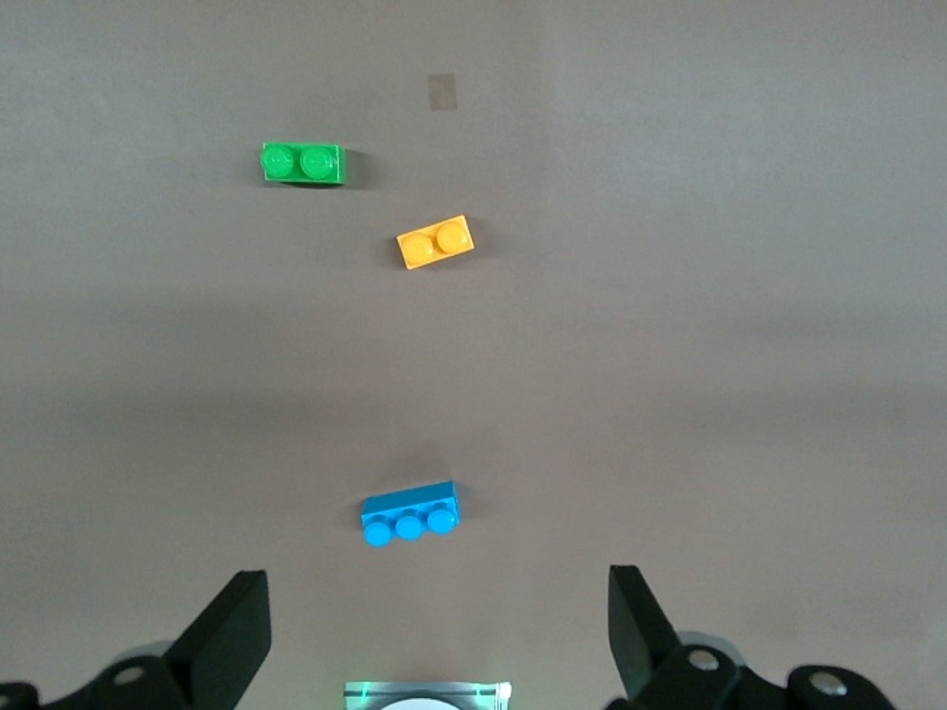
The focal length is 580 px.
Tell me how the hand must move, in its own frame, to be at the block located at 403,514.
left: 0.064 meters, down: 0.123 meters and forward: 0.391 meters

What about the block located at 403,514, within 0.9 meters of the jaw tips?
yep

